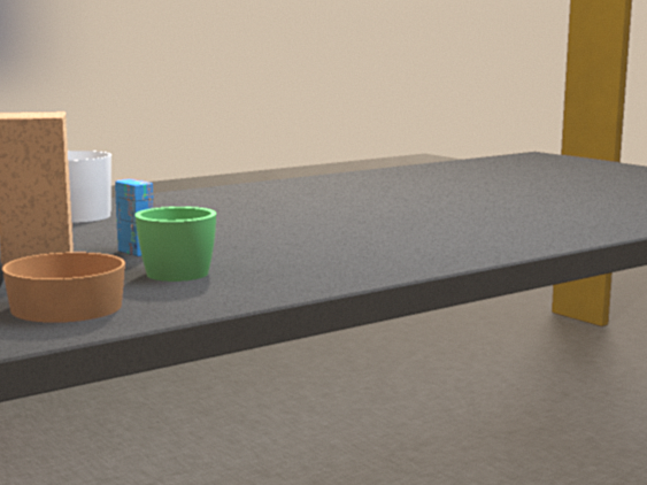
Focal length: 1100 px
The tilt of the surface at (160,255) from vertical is 10 degrees.
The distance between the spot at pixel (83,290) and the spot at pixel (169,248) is 129 millimeters.
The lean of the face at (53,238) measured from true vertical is 0 degrees.
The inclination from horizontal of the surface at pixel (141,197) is 90 degrees.
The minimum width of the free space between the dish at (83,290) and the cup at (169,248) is 55 millimeters.
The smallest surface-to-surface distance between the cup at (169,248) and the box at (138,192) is 48 millimeters.
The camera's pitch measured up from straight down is 78 degrees.
